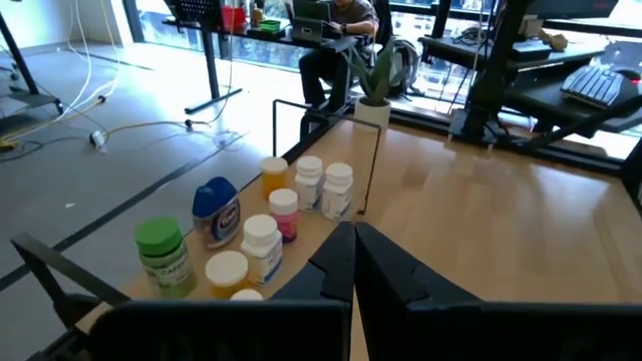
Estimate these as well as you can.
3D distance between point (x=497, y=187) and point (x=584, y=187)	20 cm
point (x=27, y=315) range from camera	129 cm
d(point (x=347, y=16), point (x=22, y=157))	242 cm
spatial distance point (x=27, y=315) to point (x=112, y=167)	109 cm
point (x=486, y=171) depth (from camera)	75 cm
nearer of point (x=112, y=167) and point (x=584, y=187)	Point (x=584, y=187)
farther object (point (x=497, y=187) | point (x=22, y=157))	Point (x=22, y=157)
